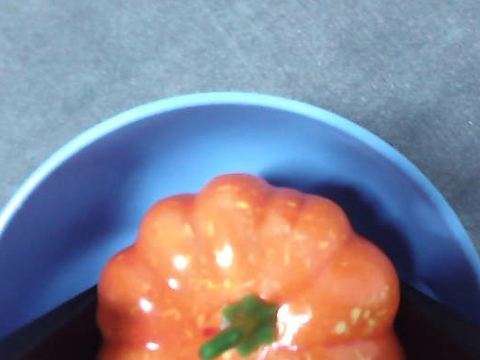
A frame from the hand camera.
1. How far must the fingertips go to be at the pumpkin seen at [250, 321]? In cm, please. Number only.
3.3
